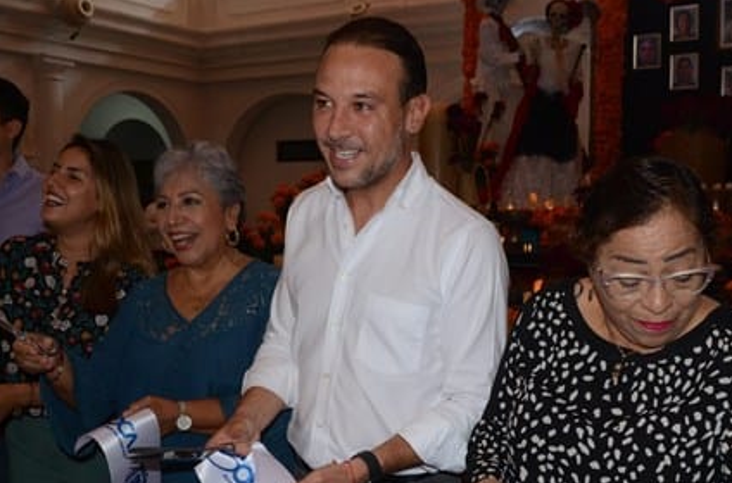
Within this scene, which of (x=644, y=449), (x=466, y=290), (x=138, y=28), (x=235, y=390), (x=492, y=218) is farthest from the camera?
(x=138, y=28)

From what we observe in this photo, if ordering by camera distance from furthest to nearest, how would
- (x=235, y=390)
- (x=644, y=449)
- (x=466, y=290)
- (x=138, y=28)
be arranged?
(x=138, y=28) > (x=235, y=390) > (x=466, y=290) > (x=644, y=449)

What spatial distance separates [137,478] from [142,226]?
36.4 inches

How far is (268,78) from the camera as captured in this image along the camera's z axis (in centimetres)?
1357

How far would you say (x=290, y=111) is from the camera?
45.8 ft

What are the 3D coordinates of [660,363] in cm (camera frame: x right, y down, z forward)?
(52, 22, 151)

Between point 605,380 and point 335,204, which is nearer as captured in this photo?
point 605,380

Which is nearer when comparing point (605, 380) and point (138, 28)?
point (605, 380)

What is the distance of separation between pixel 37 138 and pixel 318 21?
4128mm

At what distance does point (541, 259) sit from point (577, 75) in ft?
12.4

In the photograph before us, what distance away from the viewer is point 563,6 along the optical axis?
8365 mm

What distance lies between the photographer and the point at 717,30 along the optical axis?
333 inches

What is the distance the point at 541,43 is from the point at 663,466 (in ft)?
24.4

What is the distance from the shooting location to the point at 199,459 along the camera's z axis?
1915 mm

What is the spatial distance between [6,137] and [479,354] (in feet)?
9.58

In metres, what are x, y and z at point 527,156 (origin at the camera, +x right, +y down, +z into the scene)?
(1.54, -0.81, 8.23)

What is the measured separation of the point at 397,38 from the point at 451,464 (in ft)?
3.02

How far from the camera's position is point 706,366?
1.46 m

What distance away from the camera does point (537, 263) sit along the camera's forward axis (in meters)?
5.59

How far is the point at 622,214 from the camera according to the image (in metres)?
1.53

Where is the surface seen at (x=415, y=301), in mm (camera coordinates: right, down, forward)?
(106, 128, 1850)

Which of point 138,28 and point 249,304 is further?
point 138,28

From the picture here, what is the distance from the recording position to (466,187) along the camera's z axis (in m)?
7.52
